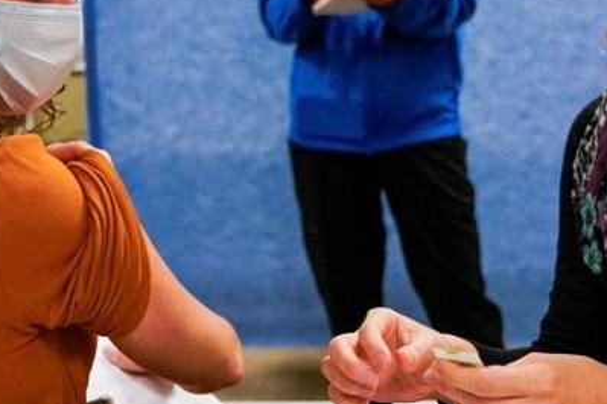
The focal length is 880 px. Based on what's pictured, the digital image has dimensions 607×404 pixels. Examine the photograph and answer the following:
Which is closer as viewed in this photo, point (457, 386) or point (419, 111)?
point (457, 386)

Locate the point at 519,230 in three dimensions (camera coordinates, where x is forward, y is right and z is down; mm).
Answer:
(2651, 664, 87)

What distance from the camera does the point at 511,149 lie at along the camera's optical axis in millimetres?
2587

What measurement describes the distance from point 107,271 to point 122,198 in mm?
73

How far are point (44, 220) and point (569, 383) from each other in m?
0.49

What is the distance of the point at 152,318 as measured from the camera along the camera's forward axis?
96cm

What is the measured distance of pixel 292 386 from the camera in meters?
2.80

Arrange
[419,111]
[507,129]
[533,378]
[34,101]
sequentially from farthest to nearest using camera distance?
[507,129] → [419,111] → [34,101] → [533,378]

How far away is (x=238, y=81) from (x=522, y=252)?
1014mm

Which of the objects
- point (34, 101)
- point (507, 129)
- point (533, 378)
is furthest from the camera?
point (507, 129)

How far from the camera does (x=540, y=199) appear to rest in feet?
8.59

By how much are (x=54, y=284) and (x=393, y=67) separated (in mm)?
1196

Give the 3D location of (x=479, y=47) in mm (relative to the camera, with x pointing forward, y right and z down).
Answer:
(2558, 529, -462)

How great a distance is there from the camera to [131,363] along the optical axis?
1166 mm

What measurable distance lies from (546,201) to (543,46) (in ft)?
1.55

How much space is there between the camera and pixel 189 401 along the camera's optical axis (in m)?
1.14

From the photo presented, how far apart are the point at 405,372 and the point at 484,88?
1.84 m

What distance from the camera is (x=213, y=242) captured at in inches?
108

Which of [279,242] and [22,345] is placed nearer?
[22,345]

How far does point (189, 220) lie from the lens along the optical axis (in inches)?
107

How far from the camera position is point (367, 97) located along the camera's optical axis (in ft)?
6.19

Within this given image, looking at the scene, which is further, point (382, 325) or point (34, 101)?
point (34, 101)

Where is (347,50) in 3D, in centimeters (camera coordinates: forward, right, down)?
(192, 10, -34)
